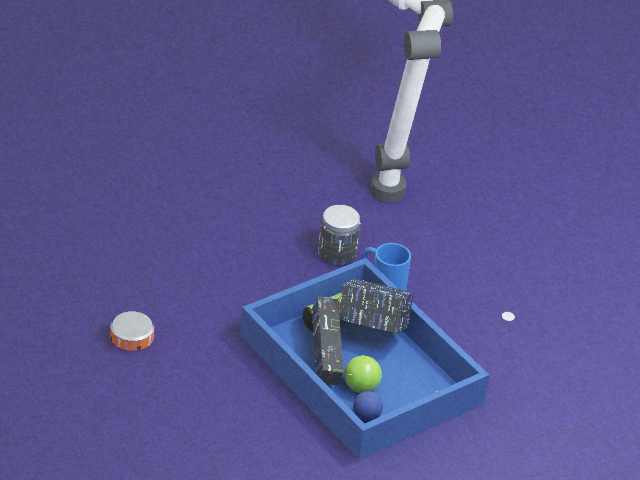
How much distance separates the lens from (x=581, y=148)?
5.102 m

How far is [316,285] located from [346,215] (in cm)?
19.6

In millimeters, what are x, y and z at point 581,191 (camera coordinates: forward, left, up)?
(4981, -566, 105)

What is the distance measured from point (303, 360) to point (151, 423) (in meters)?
0.346

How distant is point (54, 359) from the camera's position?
443.5 cm

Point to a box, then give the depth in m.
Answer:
[327,340], 4.426 m

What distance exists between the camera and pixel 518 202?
194.23 inches

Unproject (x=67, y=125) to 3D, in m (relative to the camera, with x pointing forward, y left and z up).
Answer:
(5.014, 0.550, 0.249)

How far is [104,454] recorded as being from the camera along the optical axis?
13.935ft

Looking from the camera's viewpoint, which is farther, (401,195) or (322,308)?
(401,195)

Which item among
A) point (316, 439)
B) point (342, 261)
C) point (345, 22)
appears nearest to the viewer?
point (316, 439)

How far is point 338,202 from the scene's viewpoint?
4883mm

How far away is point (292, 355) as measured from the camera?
4.387 meters

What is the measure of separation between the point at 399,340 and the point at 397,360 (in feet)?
0.195

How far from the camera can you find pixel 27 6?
535.6 cm

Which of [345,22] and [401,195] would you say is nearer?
[401,195]

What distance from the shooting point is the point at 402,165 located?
4.846m

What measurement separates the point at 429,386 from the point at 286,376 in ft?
0.916
